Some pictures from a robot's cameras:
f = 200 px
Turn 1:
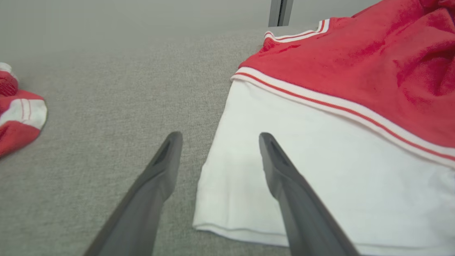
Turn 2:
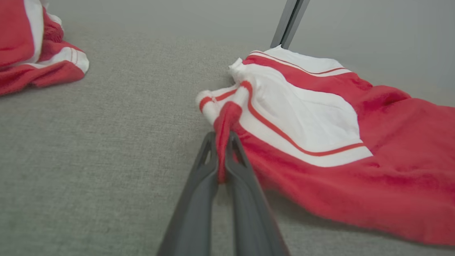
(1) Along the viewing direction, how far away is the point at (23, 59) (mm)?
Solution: 173mm
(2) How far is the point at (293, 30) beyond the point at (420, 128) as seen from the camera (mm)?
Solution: 417mm
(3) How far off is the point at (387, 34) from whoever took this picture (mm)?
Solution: 646mm
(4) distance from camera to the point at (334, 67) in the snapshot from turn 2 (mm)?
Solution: 297mm
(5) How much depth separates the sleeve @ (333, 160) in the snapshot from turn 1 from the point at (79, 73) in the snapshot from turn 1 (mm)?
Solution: 91mm
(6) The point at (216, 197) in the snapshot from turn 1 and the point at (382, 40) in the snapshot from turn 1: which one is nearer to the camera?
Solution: the point at (216, 197) in the snapshot from turn 1
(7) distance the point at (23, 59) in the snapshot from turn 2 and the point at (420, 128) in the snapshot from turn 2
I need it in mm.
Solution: 414mm
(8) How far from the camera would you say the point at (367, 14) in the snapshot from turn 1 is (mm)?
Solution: 228mm
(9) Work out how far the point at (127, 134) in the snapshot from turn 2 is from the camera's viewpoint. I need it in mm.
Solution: 160mm
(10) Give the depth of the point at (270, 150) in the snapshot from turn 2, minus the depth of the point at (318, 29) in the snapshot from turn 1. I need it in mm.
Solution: -143mm
